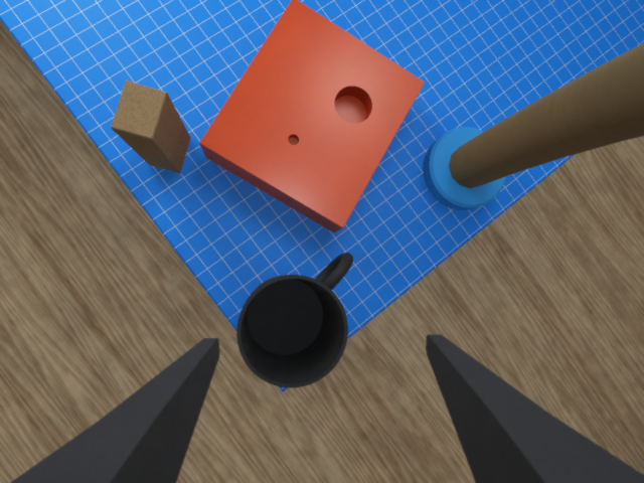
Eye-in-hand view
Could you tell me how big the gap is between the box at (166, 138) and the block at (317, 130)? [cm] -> 2.0 cm
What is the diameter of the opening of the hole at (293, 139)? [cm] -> 1.0 cm
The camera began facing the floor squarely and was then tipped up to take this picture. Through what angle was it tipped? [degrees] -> 10 degrees
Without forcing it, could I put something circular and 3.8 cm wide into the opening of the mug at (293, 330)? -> Yep
